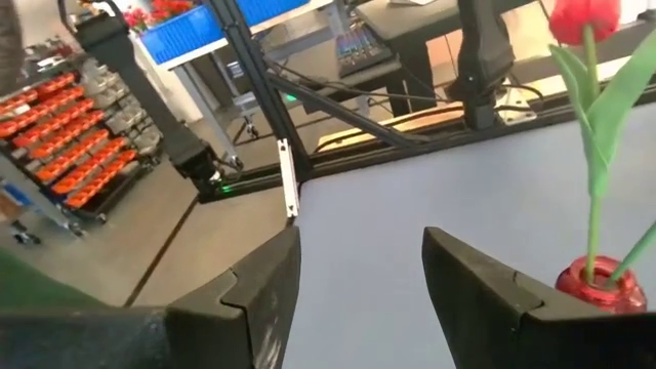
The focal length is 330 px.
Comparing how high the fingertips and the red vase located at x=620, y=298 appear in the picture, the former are higher.
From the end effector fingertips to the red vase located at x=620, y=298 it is 0.213 meters.
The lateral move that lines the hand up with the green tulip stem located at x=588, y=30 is 0.127 meters to the right.
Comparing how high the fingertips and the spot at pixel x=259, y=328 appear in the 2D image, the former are higher.
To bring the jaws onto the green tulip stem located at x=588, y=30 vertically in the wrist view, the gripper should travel 0.072 meters up.
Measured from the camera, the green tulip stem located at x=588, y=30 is 0.178 meters away.
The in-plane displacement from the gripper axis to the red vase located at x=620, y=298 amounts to 0.177 meters to the right and 0.088 meters down.
